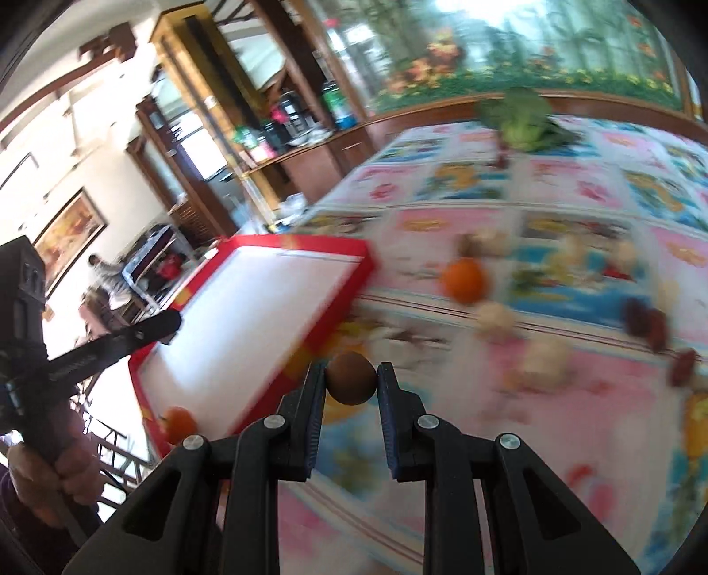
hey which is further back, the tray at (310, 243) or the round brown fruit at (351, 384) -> The tray
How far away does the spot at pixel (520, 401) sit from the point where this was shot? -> Around 12.1 centimeters
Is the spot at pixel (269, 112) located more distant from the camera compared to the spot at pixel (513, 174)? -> Yes
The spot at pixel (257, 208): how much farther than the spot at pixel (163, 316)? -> Around 198.9 centimeters
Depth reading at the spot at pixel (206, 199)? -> Around 311.4 centimeters
